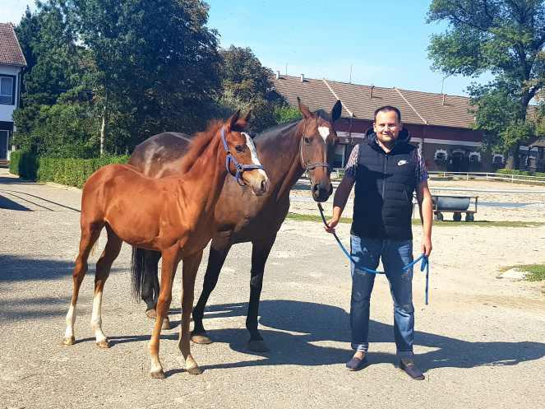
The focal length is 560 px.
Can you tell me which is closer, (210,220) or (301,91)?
(210,220)

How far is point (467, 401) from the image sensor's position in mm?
4660

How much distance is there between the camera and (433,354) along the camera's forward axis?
5.86m

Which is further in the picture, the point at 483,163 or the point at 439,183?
the point at 483,163

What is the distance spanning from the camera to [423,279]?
996 cm

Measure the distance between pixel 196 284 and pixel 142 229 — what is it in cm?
344

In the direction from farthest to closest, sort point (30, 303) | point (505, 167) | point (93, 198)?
point (505, 167)
point (30, 303)
point (93, 198)

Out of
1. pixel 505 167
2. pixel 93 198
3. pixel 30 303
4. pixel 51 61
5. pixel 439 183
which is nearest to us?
pixel 93 198

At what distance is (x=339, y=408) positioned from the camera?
434 centimetres

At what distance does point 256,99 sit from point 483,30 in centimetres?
3006

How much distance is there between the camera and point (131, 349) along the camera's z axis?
211 inches

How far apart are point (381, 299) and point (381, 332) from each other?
5.27ft

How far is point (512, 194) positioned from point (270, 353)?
3445cm

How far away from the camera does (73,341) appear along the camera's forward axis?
537cm

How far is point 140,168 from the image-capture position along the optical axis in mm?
7262

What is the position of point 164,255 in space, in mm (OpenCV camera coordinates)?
(-924, 438, 4840)

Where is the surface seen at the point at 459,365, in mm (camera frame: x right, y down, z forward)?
(1832, 1582, 5535)

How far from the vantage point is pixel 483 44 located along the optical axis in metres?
56.1

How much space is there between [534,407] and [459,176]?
54.9 m

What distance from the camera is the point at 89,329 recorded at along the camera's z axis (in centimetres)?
586

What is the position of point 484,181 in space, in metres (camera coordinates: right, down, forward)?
(19.69, -2.14, 52.34)

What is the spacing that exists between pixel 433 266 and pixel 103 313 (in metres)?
7.02
